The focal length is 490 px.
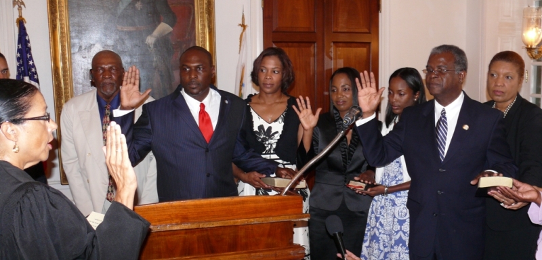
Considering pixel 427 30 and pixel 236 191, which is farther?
pixel 427 30

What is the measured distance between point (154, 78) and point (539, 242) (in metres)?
3.89

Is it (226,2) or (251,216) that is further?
(226,2)

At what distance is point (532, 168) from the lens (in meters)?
2.97

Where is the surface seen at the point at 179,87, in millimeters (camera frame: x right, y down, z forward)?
(-638, -299, 3375)

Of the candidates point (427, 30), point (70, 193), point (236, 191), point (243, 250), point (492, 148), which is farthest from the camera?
point (427, 30)

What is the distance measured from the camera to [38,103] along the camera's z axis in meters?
1.76

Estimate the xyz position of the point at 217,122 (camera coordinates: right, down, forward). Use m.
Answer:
(-0.36, -0.05, 3.26)

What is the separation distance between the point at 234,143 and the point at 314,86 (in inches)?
99.3

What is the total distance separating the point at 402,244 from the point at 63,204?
2.36 meters

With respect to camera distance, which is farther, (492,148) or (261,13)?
(261,13)

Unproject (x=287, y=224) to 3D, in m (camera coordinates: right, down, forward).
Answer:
(0.08, 0.46, 2.34)

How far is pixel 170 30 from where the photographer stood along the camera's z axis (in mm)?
5137

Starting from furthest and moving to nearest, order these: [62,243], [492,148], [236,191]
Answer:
[236,191] > [492,148] > [62,243]

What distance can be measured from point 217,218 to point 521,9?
4.99 metres

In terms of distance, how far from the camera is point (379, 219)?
3.43 m

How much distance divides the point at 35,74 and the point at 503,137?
13.3 feet

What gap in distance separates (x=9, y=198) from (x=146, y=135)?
5.31 feet

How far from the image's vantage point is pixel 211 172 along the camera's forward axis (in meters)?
3.13

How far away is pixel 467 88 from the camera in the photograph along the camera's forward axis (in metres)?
5.93

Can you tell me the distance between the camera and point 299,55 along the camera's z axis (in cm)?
559

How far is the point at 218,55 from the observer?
5.34m

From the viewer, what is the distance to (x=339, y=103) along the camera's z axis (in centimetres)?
374
